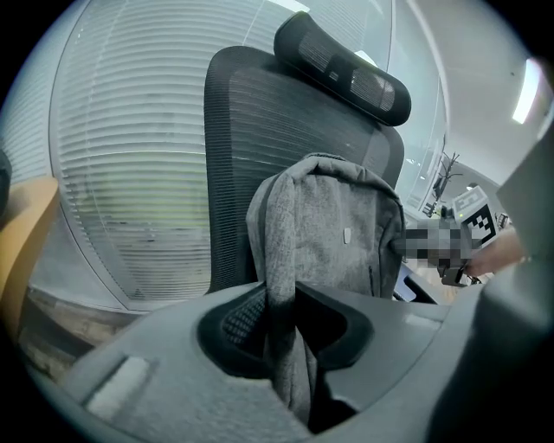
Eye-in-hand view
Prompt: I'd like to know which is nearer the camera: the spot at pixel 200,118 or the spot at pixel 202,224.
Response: spot at pixel 200,118

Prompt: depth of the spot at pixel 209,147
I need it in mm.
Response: 161

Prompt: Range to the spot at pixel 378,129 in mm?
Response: 269

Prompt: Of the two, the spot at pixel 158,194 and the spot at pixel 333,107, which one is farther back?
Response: spot at pixel 158,194

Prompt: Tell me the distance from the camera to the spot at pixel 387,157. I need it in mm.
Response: 305

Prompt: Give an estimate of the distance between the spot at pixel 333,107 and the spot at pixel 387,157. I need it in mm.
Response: 229

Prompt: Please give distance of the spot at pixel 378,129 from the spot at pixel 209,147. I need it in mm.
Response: 427

